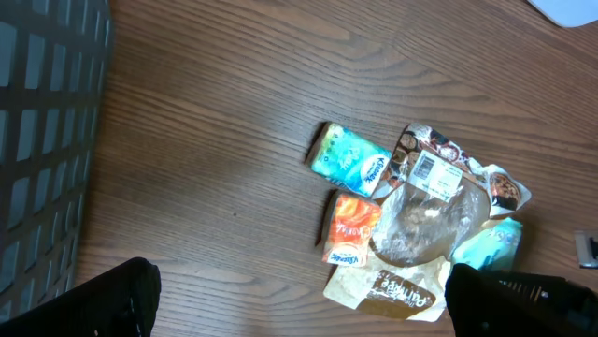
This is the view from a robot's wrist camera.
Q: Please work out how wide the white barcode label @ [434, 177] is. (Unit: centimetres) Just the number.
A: 4
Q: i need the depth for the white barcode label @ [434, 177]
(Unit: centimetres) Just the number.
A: 33
